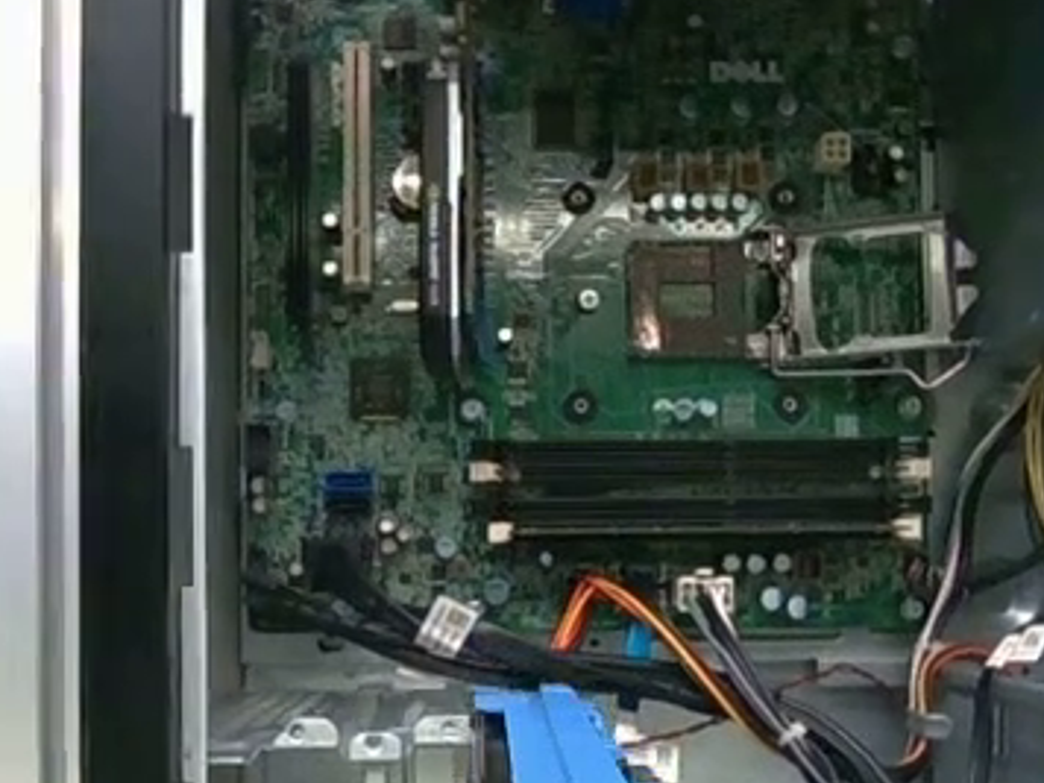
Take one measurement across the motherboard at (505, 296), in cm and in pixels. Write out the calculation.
Actual size: about 24.2 cm
Edge pixels: (248, 293), (949, 302)
Apparent size = sqrt((949 - 248)^2 + (302 - 293)^2) = 701 px
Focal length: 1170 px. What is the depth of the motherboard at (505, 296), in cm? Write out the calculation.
Distance = focal length * actual size / apparent size = 1170 * 24.2 / 701 = 40.4 cm
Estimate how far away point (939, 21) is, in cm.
41.7
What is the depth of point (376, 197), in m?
0.412
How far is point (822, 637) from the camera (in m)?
0.417
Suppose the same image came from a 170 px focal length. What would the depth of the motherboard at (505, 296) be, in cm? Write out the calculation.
Distance = focal length * actual size / apparent size = 170 * 24.2 / 701 = 5.9 cm
